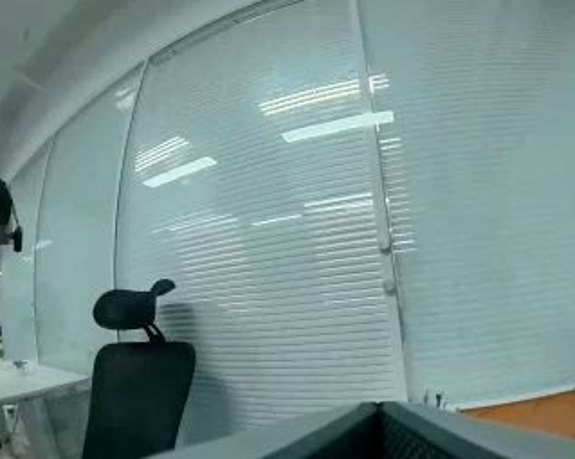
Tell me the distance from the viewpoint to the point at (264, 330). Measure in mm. 774
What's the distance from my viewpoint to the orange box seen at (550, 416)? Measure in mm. 213
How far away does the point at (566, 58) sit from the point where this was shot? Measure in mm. 509
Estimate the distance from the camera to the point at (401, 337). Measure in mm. 596
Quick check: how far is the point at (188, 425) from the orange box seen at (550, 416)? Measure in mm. 1071
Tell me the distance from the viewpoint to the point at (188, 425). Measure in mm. 853
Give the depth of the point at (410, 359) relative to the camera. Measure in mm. 591
